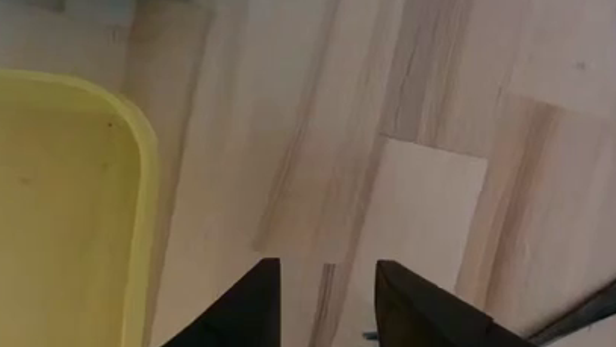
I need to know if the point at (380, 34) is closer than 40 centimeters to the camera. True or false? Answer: True
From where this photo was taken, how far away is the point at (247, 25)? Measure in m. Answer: 0.172 meters
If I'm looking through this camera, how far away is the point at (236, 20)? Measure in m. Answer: 0.171 meters
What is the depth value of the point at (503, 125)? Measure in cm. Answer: 18.9 centimeters
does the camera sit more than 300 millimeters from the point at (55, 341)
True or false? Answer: False
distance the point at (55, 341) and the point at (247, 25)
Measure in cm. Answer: 13.3 centimeters
